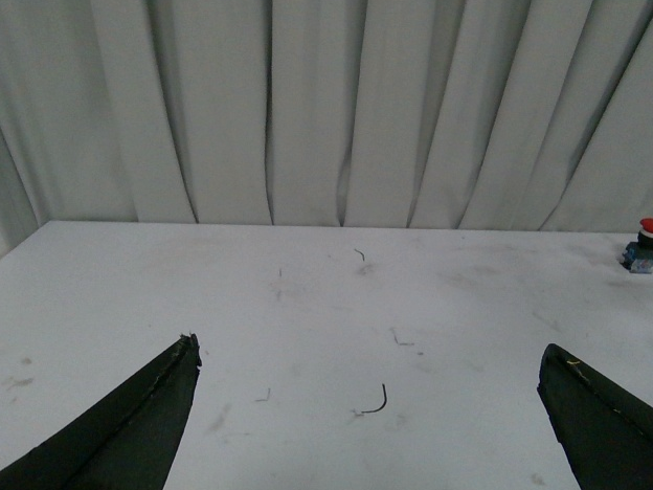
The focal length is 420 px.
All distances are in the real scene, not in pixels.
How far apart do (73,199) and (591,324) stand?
766 mm

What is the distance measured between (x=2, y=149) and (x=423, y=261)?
62.9cm

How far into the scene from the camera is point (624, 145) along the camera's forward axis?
1.995 ft

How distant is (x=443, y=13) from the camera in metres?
0.508

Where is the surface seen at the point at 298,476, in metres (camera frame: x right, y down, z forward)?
(-0.022, 0.185, 0.329)

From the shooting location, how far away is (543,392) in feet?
0.322

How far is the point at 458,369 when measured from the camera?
438 millimetres

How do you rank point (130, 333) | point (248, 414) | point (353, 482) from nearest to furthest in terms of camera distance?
point (353, 482) → point (248, 414) → point (130, 333)

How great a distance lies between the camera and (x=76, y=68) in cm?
54.2

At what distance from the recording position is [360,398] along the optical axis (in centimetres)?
39.9

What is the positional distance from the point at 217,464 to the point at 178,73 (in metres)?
0.465

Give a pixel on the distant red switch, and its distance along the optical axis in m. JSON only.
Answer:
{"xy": [644, 244], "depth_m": 0.594}

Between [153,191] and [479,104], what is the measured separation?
0.494 m

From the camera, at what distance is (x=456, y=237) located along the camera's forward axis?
0.689 metres

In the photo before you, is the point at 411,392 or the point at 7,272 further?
the point at 7,272

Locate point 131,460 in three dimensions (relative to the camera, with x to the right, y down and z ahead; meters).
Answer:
(-0.034, 0.038, 0.072)

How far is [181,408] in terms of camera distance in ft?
0.296

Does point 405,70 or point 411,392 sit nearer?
point 411,392
